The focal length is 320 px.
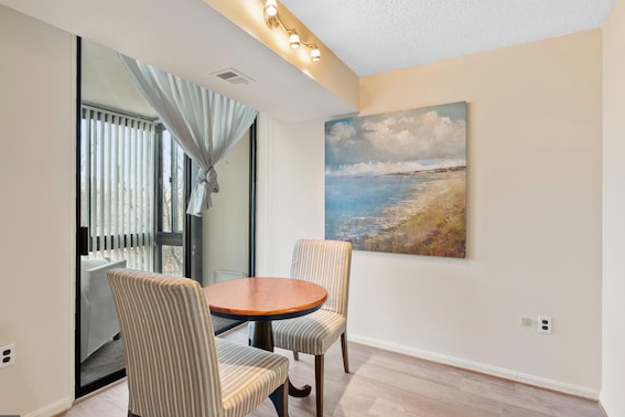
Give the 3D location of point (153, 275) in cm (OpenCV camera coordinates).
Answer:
(-59, 25, 116)

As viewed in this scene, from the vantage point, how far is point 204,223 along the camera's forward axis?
2974 millimetres

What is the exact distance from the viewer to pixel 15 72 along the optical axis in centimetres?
161

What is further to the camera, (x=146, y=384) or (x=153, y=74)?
(x=153, y=74)

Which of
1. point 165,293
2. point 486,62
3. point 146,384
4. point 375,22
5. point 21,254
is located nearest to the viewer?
point 165,293

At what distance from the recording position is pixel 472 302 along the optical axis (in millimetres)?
2544

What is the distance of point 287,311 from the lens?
151cm

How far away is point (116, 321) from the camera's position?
2358 mm

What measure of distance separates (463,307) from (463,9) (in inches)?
82.3

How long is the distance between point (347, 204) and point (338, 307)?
3.21 feet

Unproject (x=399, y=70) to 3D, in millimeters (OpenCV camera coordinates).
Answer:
(752, -1205, 2796)

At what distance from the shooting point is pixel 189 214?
2.76 metres

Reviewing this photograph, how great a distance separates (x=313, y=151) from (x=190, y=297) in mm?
2297

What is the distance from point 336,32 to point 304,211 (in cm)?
163

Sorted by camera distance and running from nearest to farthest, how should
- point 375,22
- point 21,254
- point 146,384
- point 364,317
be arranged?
point 146,384 → point 21,254 → point 375,22 → point 364,317

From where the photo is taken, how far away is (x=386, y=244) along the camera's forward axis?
2.81 meters

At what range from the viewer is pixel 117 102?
2.23m

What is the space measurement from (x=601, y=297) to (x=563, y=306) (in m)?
0.21

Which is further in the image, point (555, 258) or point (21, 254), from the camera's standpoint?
point (555, 258)

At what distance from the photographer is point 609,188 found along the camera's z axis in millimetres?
2041

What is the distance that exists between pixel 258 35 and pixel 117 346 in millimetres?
2389

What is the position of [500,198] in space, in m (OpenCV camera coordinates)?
(1.40, -0.08, 2.44)

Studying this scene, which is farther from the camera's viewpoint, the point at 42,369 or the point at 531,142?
the point at 531,142
